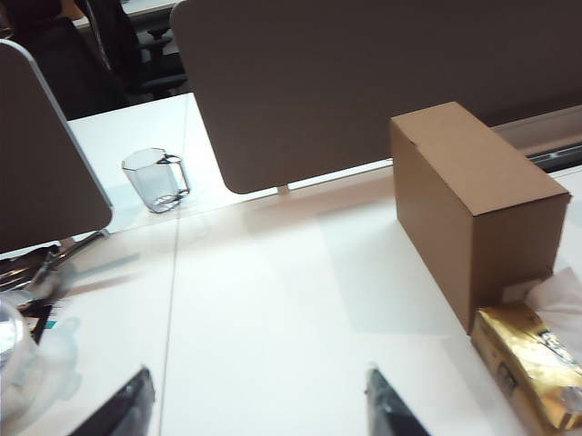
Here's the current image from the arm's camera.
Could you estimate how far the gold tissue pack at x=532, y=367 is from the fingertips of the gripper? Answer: 14.1 inches
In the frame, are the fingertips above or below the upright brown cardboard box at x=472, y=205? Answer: below
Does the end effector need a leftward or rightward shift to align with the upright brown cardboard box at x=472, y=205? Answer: right
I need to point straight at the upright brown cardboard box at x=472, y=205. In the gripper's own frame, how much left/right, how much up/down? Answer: right 6.5 inches, down 3.7 inches
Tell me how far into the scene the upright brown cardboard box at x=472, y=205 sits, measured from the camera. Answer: 14.9 inches
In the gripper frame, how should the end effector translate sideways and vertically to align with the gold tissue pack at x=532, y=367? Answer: right 8.4 inches, down 8.4 inches
